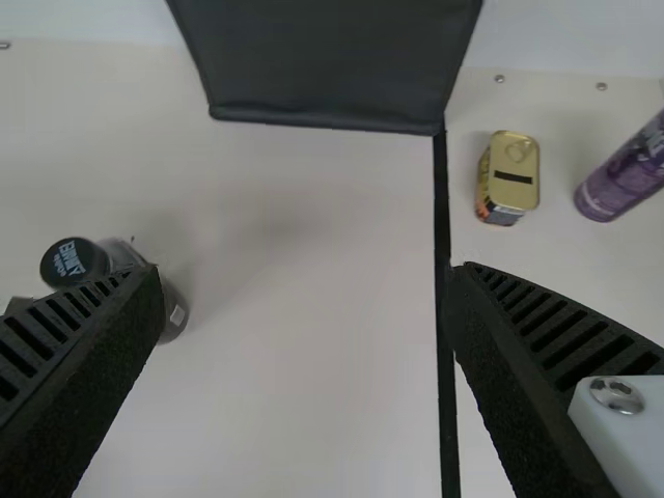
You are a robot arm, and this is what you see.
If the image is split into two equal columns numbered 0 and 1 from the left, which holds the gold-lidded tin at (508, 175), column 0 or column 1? Column 1.
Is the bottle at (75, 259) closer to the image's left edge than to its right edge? Yes.
